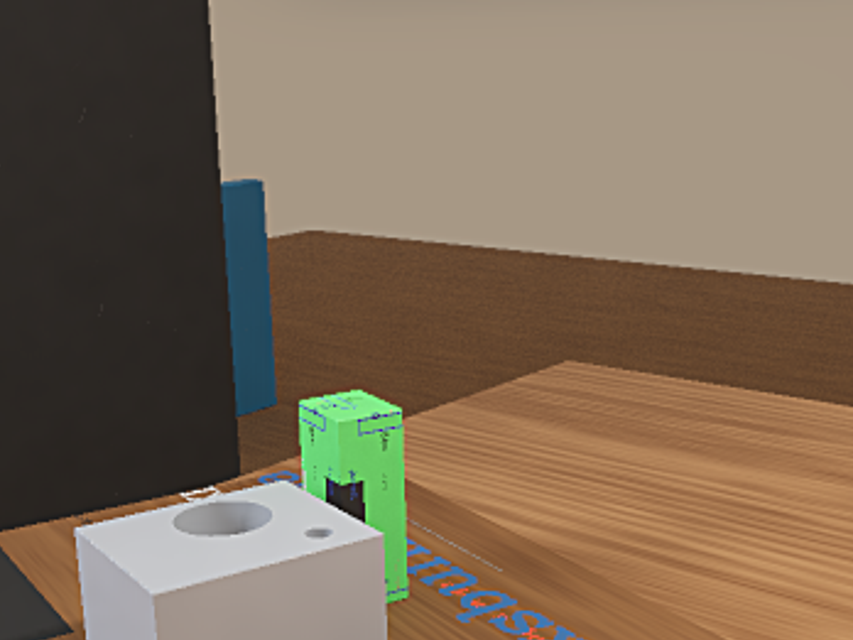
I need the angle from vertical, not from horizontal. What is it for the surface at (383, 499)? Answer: 0°
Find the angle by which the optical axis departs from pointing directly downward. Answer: 78°
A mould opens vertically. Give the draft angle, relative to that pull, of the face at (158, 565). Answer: 90°
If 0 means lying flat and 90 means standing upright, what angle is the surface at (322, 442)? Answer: 90°
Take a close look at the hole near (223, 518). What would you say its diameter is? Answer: 3.5 cm
